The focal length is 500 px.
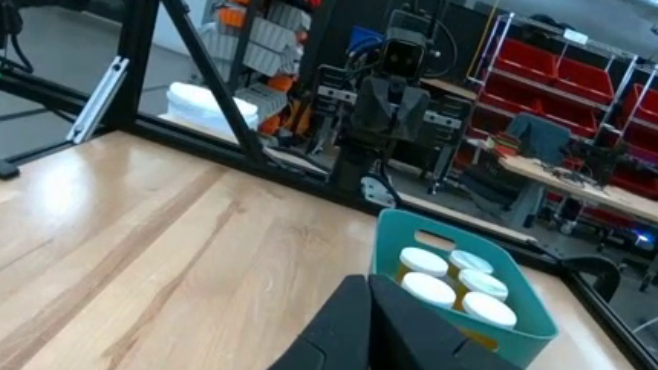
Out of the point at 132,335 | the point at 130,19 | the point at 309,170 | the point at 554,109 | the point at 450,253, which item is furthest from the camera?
the point at 554,109

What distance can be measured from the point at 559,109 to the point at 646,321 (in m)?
1.723

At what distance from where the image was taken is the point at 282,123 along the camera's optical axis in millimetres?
3157

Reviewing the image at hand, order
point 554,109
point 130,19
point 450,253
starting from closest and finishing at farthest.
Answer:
point 450,253, point 130,19, point 554,109

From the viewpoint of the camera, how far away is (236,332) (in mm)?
380

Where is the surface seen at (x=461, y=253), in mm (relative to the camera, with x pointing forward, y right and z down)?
(514, 137, 71)

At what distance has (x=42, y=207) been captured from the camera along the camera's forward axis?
18.15 inches

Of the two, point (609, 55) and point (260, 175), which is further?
point (609, 55)

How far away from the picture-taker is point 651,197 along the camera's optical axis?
3632 mm

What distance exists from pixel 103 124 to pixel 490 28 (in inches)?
146.52

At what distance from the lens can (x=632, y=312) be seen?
3114 mm

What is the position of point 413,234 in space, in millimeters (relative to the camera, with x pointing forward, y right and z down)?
(547, 93, 55)

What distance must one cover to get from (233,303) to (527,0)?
5.079 meters

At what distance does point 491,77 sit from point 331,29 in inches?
56.15

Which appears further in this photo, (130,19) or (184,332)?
(130,19)

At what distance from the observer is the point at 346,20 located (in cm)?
324.0

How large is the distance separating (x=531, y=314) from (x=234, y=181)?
436 mm

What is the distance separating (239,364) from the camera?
1.138 ft

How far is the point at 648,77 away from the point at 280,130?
308.4cm

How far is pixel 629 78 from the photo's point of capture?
13.202ft

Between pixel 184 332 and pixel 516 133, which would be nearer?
pixel 184 332

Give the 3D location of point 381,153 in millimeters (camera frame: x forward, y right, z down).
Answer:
(755, 79, -46)

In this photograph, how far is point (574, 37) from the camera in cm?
408.3
